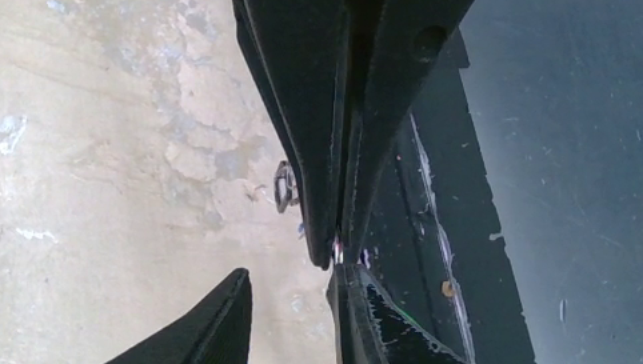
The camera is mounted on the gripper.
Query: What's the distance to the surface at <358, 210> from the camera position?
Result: 15.1 centimetres
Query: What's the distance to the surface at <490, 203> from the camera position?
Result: 45.3 centimetres
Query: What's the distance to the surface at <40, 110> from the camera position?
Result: 44.0 centimetres
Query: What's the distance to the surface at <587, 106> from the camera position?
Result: 48.9 centimetres
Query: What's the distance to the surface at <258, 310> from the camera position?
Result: 41.6 centimetres
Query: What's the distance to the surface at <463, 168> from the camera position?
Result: 45.9 centimetres
